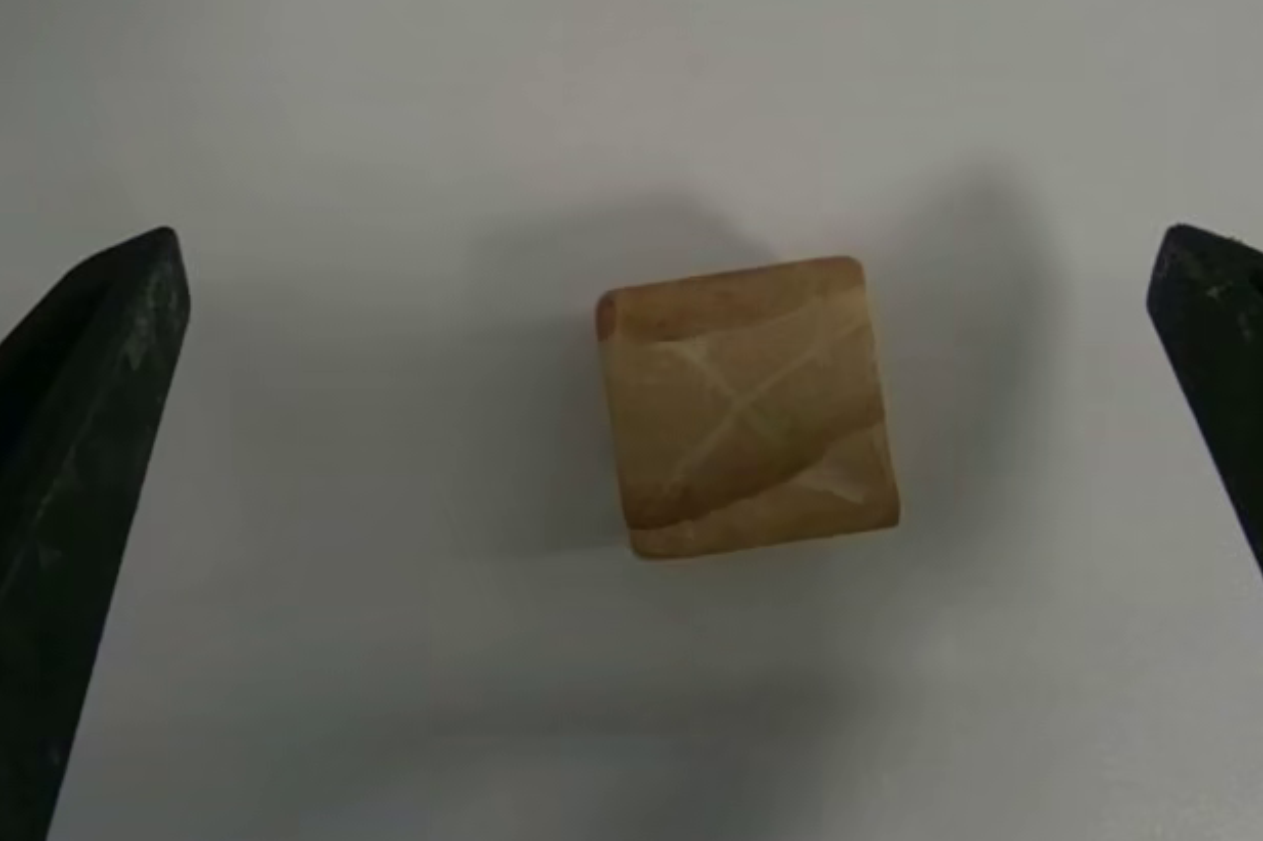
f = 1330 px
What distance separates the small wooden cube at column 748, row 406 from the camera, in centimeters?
In camera coordinates, the small wooden cube at column 748, row 406 has a depth of 12.6 cm.
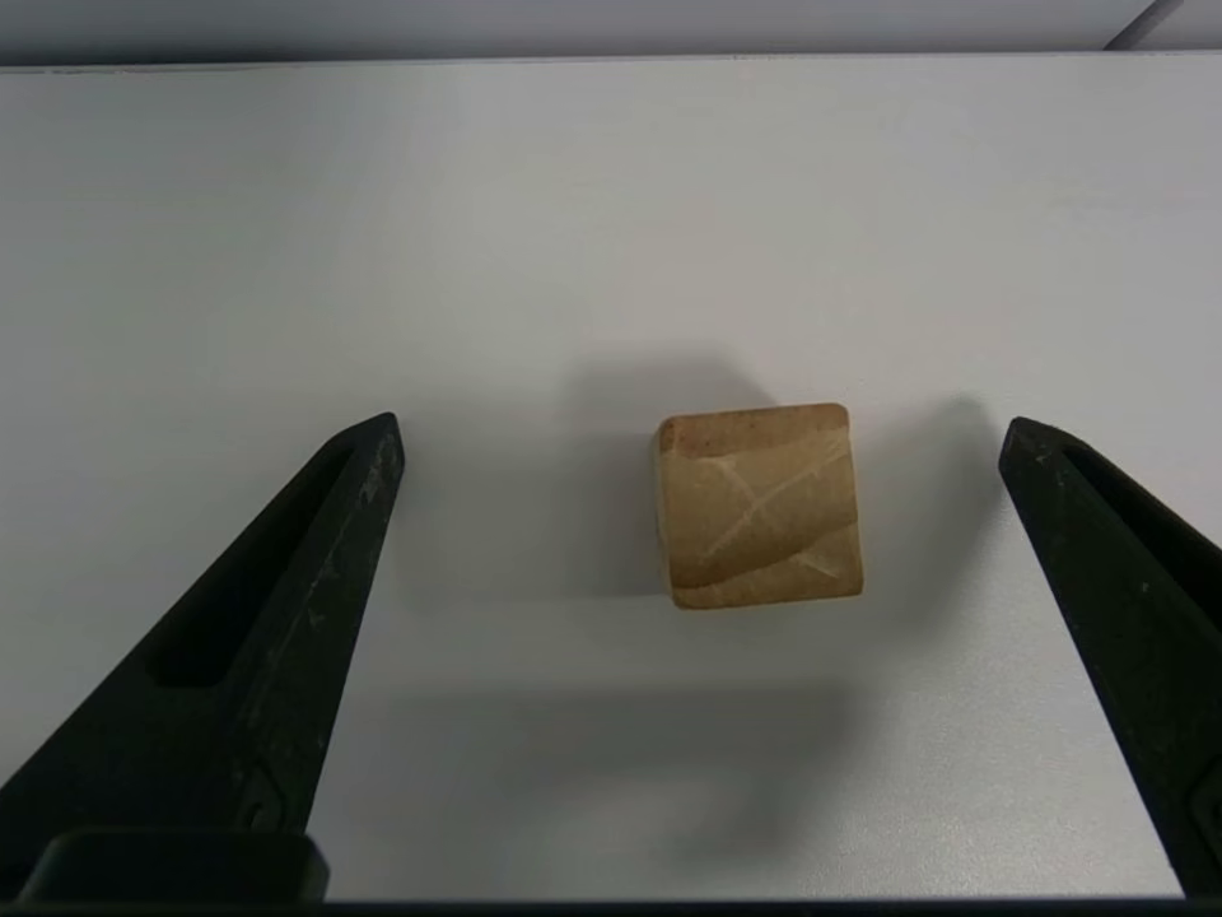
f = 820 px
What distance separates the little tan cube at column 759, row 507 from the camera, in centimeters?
In camera coordinates, the little tan cube at column 759, row 507 has a depth of 11.1 cm.
